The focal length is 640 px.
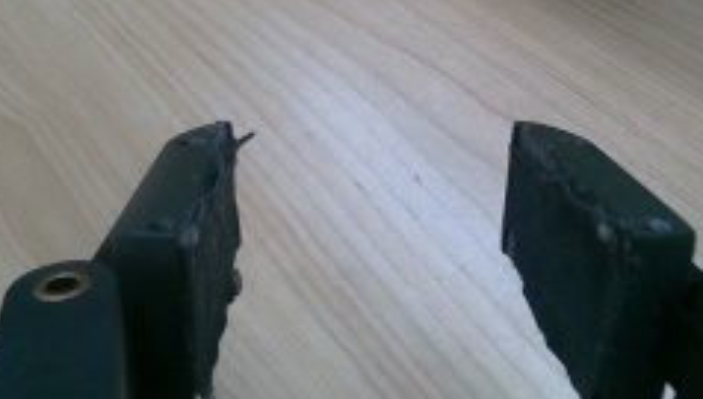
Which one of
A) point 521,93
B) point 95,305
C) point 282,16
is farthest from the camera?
point 282,16

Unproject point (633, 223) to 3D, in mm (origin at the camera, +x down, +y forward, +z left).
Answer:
(2, 74, -31)

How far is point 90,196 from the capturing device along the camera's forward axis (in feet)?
0.695

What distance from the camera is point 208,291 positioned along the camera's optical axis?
0.081m

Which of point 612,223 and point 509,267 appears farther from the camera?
point 509,267

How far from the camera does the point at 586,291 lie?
0.263 feet

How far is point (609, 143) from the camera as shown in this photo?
18.9 cm

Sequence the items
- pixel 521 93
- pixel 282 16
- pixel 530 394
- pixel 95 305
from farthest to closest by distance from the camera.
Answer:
pixel 282 16, pixel 521 93, pixel 530 394, pixel 95 305

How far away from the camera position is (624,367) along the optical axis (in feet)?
0.258

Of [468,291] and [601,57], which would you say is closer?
[468,291]

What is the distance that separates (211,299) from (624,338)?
50 millimetres

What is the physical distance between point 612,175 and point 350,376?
0.108 m

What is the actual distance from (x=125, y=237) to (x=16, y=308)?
0.013 meters

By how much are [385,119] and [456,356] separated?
75 mm

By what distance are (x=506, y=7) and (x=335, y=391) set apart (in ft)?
0.442

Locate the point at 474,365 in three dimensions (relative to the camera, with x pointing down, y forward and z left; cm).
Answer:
(4.2, 17.1, -3.1)

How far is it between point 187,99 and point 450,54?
0.092 metres

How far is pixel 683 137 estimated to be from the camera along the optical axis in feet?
0.610

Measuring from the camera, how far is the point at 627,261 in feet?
0.239

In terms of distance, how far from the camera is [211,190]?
0.083m

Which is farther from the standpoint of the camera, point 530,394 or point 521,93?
point 521,93

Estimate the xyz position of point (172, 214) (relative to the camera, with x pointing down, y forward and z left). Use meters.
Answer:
(0.002, 0.075, 0.021)

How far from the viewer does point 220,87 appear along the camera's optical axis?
8.70 inches
